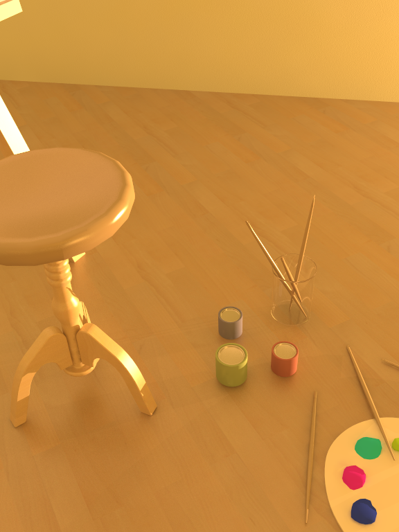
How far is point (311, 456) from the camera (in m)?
1.264
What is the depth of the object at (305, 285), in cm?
153.5
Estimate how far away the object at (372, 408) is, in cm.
135.2
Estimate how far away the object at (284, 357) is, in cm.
143.1
